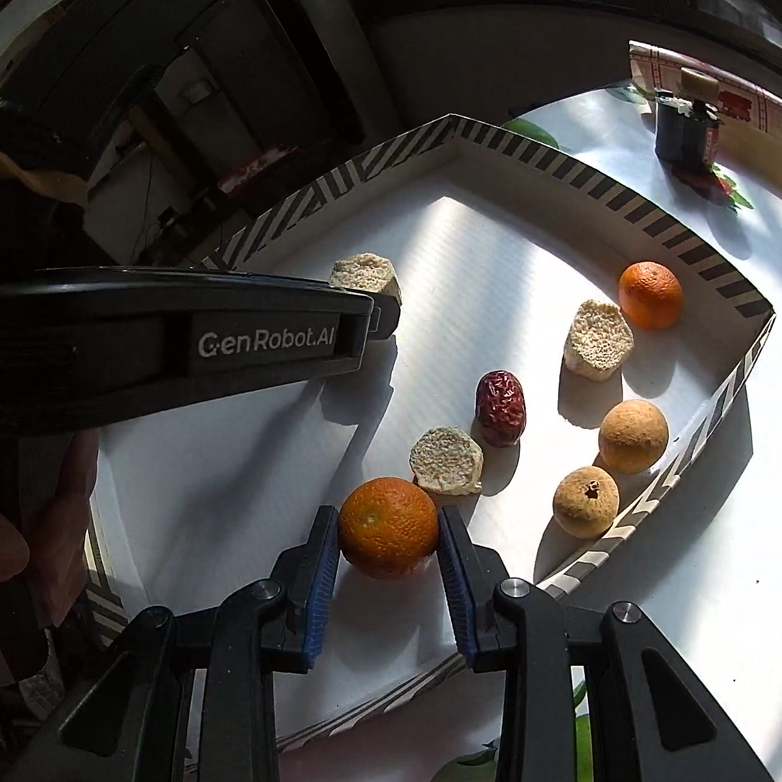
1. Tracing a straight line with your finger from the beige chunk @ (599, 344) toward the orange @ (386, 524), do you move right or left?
Left
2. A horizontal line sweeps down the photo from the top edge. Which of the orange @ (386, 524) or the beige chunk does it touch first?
The beige chunk
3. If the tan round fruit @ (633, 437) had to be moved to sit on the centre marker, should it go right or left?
Left
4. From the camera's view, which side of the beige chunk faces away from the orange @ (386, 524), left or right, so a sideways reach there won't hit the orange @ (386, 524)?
Right
